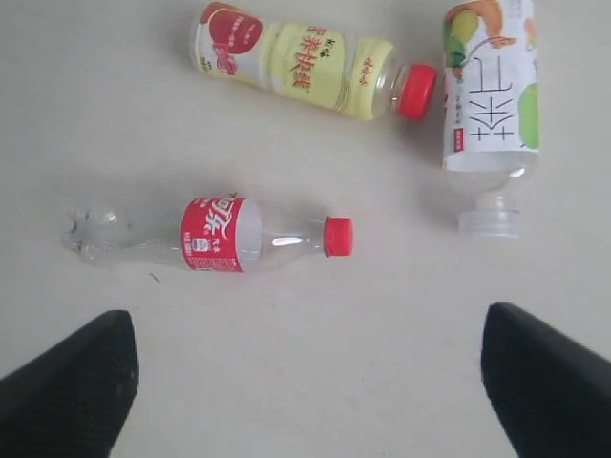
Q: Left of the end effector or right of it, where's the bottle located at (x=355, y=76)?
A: right
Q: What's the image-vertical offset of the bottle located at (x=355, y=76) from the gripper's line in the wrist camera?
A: up: 45 millimetres
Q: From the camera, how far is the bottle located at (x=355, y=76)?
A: 349 millimetres
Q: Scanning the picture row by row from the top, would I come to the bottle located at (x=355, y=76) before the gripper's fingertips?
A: yes
